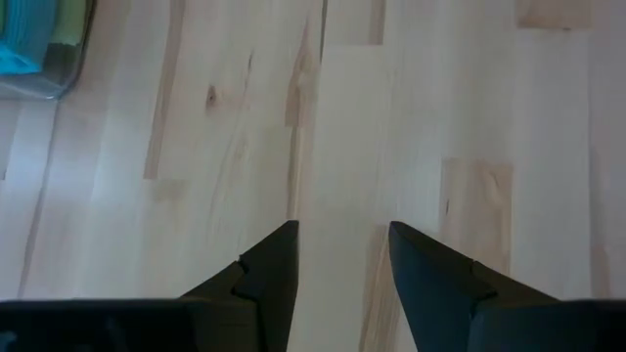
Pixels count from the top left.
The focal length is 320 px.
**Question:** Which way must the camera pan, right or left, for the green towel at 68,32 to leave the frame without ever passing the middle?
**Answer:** right

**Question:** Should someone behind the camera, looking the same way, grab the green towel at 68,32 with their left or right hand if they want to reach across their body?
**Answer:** right

